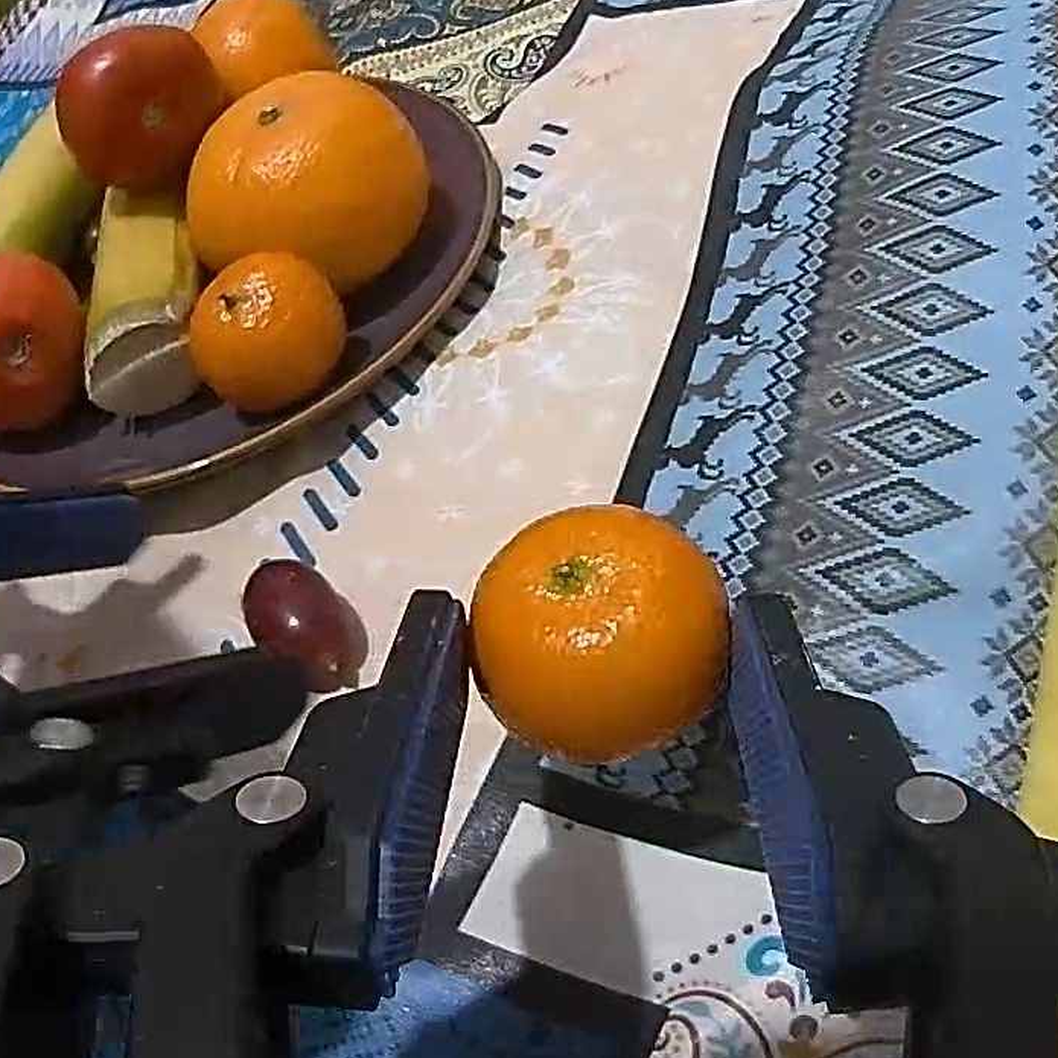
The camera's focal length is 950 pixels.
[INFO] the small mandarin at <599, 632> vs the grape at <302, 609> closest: the small mandarin
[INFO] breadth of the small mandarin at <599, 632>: 3.2 cm
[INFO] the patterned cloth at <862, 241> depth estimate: 19.5 cm
